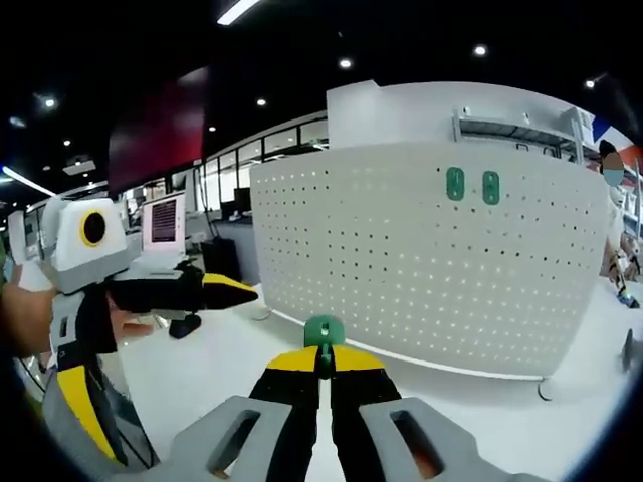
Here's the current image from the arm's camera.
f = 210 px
(1) which one is more distant the hook assembly at (324, 330) or the white pegboard mounting plate at (432, 261)
Solution: The white pegboard mounting plate.
(2) which one is more distant pixel (281, 222) or pixel (343, 185)
Solution: Pixel (281, 222).
(3) which one is more distant pixel (385, 131) or pixel (308, 140)
Solution: Pixel (308, 140).
(4) which one is more distant pixel (359, 339) or pixel (419, 327)
Solution: Pixel (359, 339).
(5) Tell me the distance from the viewpoint to pixel (469, 266).
Solution: 25.1 cm.
(6) I want to know how far the white pegboard mounting plate at (432, 261) is from the hook assembly at (324, 330).
Solution: 22.6 cm.
(7) what is distance between pixel (419, 327) and pixel (469, 266)
Solution: 13.5 cm.
